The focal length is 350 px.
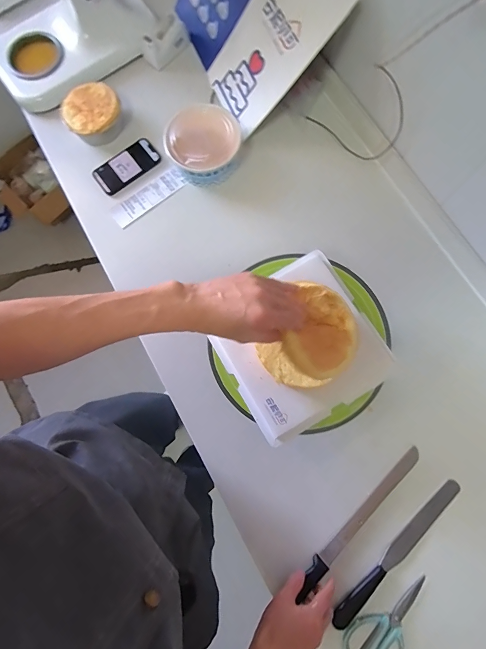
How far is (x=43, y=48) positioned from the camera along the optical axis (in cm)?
82.4

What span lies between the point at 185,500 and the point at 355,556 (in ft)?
1.088

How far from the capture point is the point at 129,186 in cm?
78.4

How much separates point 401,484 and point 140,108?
3.308 ft

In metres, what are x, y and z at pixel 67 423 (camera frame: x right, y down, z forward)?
(-0.250, 0.141, 0.496)

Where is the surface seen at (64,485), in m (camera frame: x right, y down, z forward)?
(-0.155, 0.139, 0.301)

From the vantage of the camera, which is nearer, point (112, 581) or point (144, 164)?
point (112, 581)

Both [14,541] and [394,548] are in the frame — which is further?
[394,548]

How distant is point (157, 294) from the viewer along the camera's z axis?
1.258 ft

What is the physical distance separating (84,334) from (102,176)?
0.580m

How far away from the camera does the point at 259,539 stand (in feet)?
2.047

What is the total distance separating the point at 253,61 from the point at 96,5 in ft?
1.285

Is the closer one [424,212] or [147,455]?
[147,455]

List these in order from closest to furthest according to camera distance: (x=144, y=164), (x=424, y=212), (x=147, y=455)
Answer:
(x=147, y=455)
(x=424, y=212)
(x=144, y=164)

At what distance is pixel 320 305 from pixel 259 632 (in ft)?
1.554

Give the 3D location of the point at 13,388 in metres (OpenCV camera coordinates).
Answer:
(-0.956, 0.264, 1.445)

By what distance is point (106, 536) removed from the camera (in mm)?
294

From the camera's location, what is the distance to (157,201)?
775mm

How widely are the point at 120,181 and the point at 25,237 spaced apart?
1056mm

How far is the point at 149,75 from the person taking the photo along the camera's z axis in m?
0.846

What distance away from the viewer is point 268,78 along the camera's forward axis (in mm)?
722

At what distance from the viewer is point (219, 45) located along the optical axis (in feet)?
2.629

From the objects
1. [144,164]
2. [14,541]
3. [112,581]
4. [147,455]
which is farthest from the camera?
[144,164]
